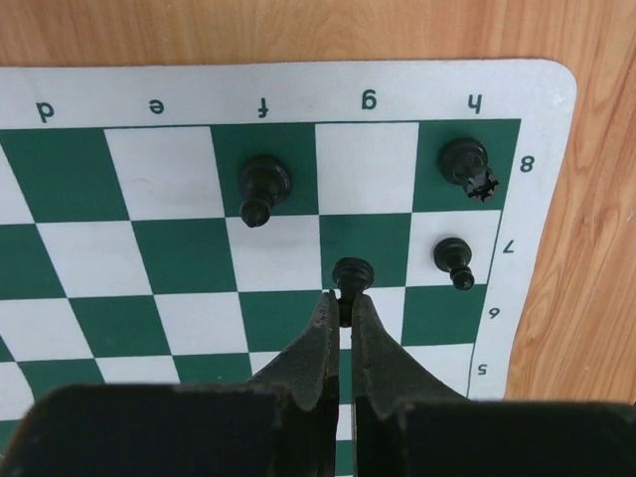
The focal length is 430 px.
In the comparison between the point at (492, 356) and the black rook at (468, 165), the closer to the camera is the black rook at (468, 165).
Between the point at (90, 321) and the point at (79, 217), the one lying at greater depth is the point at (90, 321).
The estimated depth of the small black plastic pawn at (352, 273) from the camera is 16 cm.
The camera is separated from the point at (259, 238) by 18 cm.
In camera coordinates, the point at (501, 344) has a depth of 21 cm.
